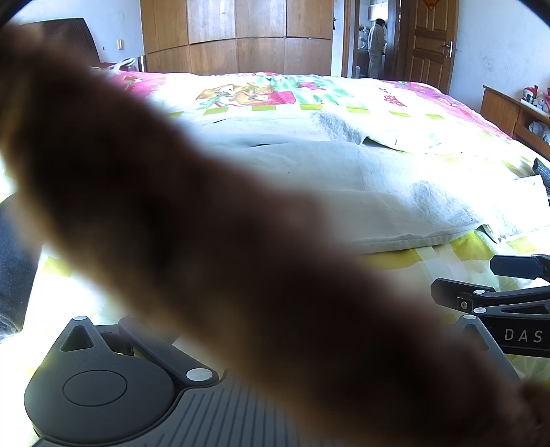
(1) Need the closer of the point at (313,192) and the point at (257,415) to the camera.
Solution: the point at (257,415)
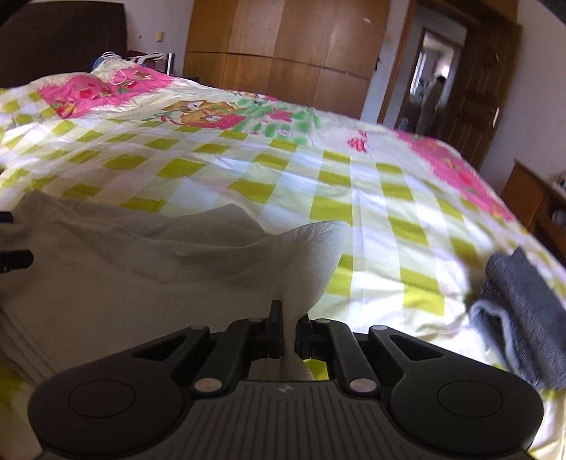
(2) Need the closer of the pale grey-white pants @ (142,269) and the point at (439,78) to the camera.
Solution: the pale grey-white pants @ (142,269)
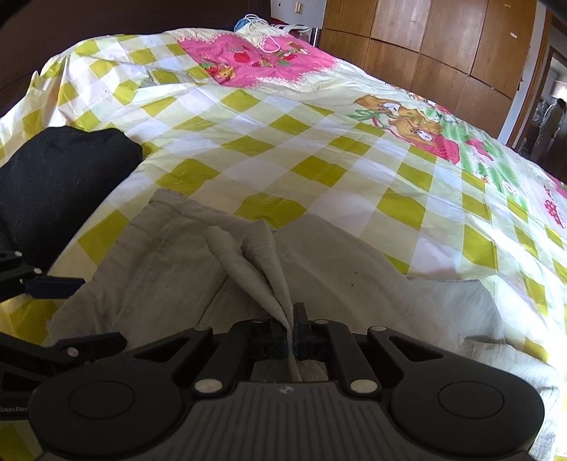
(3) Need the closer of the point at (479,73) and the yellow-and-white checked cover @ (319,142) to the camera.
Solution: the yellow-and-white checked cover @ (319,142)
